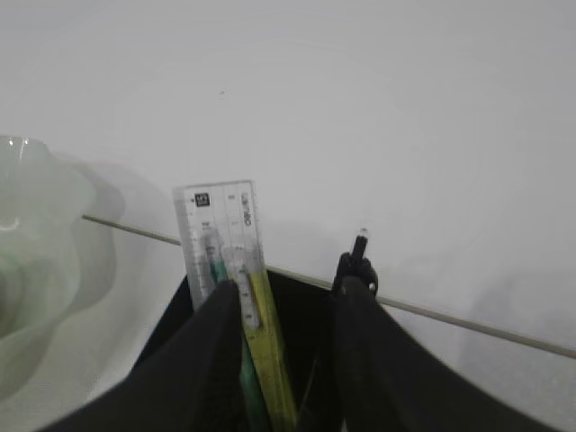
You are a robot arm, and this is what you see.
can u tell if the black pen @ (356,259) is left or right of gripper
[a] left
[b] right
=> b
